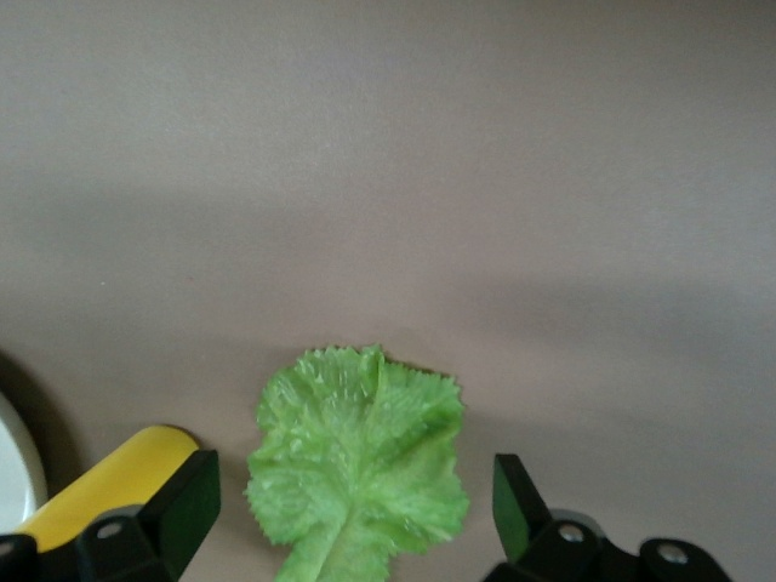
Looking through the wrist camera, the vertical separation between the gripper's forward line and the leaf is 49 mm down.
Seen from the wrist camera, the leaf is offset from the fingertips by 8 mm to the left.
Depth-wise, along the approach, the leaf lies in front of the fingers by 76 mm.
